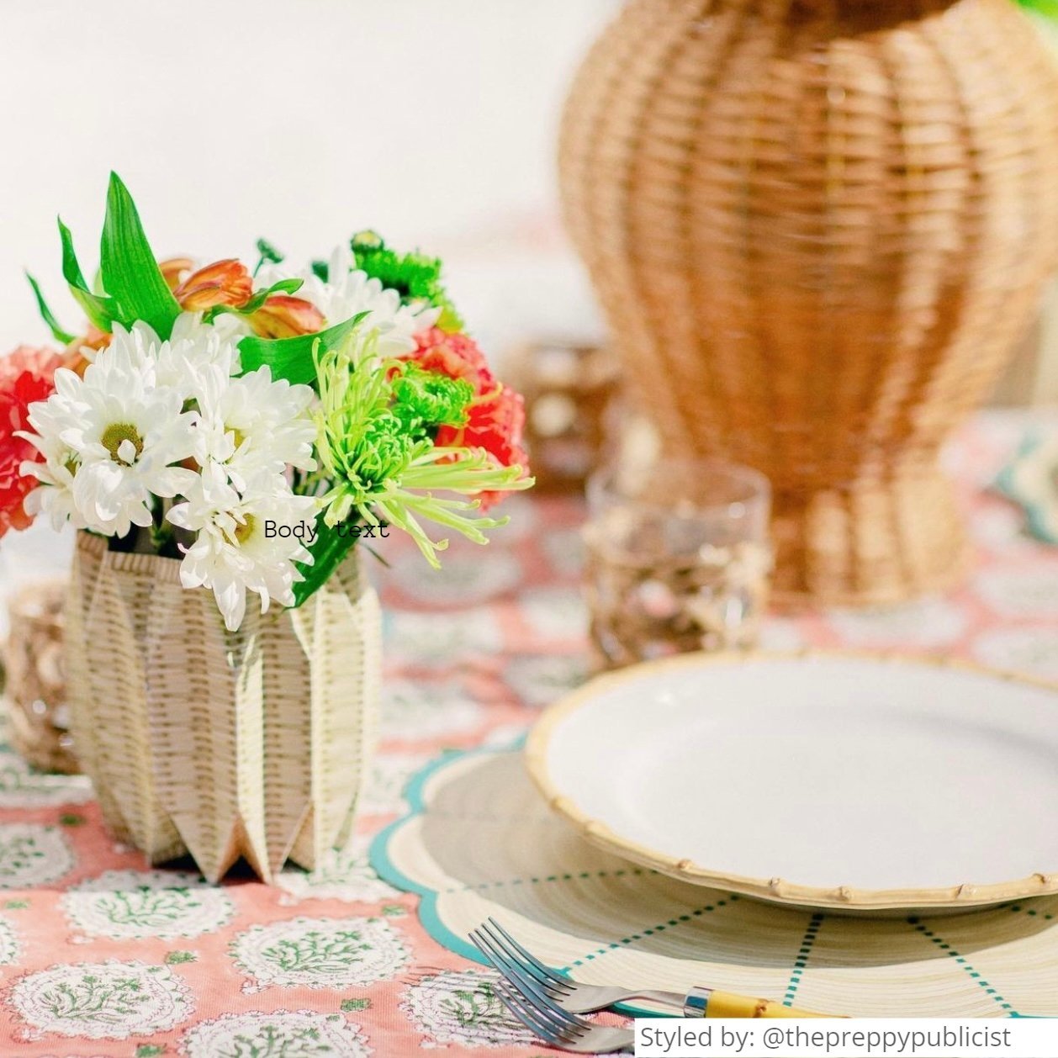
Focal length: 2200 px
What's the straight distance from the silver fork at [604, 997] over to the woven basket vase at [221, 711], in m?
0.18 meters

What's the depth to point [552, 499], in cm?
136 centimeters

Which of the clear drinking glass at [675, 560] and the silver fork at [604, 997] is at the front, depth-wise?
the silver fork

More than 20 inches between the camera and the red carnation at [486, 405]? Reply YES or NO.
YES

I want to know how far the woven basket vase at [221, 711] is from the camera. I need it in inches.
33 inches

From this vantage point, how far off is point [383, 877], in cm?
87 centimeters

